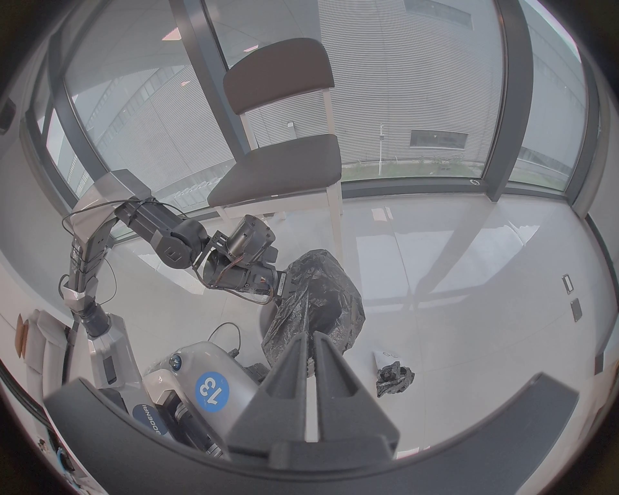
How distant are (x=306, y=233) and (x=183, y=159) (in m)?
0.962

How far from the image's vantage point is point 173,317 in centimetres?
71.4

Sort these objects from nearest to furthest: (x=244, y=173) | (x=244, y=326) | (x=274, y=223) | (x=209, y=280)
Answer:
(x=209, y=280) → (x=244, y=173) → (x=244, y=326) → (x=274, y=223)

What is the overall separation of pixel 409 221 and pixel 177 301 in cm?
132.9

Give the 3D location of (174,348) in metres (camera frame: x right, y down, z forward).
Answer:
(-0.670, 0.502, 0.609)

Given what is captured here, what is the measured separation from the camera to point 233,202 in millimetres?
409

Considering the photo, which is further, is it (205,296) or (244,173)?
(205,296)

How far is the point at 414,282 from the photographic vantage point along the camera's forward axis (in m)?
0.579

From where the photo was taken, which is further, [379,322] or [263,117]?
[263,117]

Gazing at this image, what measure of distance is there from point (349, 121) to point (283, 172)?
585 millimetres

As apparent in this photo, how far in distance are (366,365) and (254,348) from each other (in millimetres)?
407

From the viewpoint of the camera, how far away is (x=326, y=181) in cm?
34.6

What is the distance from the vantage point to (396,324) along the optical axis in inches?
20.09

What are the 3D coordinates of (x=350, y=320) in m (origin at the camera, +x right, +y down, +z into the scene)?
(0.096, 0.167, 0.358)

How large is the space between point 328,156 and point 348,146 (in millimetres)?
522

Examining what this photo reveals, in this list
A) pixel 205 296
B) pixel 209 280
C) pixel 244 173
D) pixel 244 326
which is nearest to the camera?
pixel 209 280

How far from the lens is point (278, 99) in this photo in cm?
47.2

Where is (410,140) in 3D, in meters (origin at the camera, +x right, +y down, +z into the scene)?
(0.546, -0.572, 0.704)

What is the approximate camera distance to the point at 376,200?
35.24 inches

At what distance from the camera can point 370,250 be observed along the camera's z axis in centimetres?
71.5

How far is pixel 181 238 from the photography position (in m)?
0.198

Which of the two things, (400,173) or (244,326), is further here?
(400,173)

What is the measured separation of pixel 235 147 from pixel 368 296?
87.4 cm
